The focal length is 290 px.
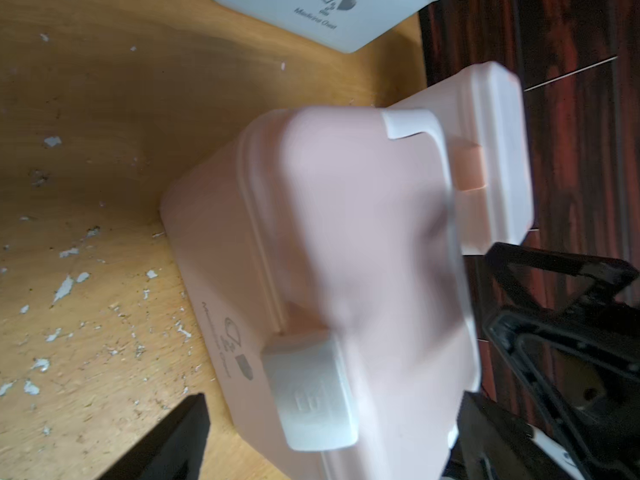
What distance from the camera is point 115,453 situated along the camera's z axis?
18.6cm

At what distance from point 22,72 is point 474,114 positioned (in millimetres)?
374

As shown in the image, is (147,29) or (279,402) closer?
(279,402)

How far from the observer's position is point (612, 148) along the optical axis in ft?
1.377

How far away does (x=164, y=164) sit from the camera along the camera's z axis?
0.216 metres

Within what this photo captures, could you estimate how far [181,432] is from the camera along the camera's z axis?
0.231 feet

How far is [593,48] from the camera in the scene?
416mm

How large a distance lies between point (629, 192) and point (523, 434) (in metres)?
0.536

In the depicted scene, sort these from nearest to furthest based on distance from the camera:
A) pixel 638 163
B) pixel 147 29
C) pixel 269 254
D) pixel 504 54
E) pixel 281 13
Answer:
pixel 269 254 < pixel 147 29 < pixel 281 13 < pixel 638 163 < pixel 504 54

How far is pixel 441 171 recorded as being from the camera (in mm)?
187

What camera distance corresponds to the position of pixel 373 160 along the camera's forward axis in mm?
136

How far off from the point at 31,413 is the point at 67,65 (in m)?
0.190

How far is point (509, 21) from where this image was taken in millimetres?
480

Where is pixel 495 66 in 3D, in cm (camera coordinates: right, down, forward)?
(19.3, -17.9, 31.5)

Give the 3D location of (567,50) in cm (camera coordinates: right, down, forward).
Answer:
(38.0, -27.2, 43.6)

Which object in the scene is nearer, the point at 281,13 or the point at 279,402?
the point at 279,402

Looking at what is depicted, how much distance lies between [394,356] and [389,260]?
1.77 inches

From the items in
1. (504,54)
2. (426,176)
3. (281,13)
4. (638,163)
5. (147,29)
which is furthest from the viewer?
(504,54)

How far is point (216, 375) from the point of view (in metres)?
0.233

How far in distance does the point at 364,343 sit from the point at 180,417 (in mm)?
77

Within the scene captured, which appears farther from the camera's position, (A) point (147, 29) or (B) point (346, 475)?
(A) point (147, 29)

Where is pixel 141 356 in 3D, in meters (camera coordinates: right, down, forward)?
(-0.121, 0.075, 0.199)

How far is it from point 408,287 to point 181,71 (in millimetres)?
226
